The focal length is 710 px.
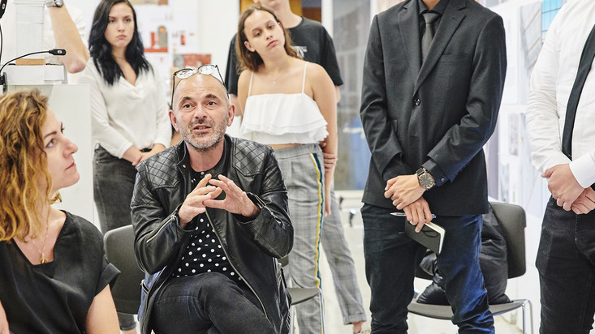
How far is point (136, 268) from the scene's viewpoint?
2.68 m

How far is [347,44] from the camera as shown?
906cm

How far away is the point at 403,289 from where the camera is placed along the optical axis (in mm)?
2550

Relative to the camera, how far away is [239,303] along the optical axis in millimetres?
2205

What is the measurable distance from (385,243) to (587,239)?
2.21 feet

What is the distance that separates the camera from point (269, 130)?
3122 millimetres

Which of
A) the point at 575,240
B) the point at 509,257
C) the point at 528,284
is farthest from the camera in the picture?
the point at 528,284

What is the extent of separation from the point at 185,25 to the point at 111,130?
211 inches

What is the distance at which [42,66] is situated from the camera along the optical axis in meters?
2.77

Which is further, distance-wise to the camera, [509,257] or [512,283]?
[512,283]

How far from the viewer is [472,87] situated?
245 cm

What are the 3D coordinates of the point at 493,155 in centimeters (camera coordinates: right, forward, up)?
(124, 448, 7)

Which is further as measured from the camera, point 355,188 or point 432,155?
point 355,188

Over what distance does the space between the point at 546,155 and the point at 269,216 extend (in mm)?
926

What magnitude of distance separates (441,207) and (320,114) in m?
0.91

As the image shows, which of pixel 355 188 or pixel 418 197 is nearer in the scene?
pixel 418 197

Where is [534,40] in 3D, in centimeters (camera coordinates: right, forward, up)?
(125, 372, 67)

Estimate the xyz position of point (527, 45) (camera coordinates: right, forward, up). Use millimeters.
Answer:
(1248, 3835, 659)

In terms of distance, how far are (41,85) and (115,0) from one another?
3.00 feet

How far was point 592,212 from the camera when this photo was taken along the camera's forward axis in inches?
86.2

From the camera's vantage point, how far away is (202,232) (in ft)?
7.77

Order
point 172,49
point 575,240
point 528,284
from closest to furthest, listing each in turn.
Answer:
point 575,240 < point 528,284 < point 172,49

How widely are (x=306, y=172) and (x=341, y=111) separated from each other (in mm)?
6075
